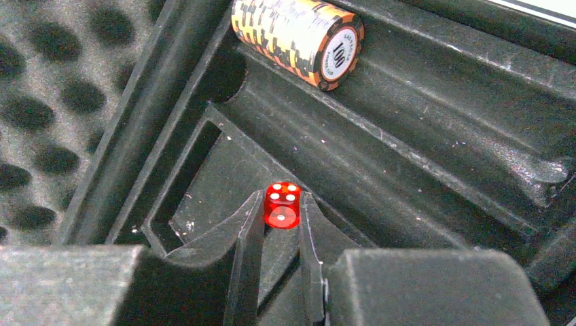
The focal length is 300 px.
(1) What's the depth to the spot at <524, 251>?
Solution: 10.5 cm
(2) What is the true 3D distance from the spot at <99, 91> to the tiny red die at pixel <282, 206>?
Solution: 14.9 cm
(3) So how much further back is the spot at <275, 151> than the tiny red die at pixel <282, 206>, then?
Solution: 3.0 cm
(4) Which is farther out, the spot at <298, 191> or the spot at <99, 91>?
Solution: the spot at <99, 91>
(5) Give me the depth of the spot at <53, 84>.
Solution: 18.6 cm
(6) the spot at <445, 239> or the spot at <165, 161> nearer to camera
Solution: the spot at <445, 239>
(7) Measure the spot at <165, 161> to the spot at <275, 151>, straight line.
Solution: 8.2 cm
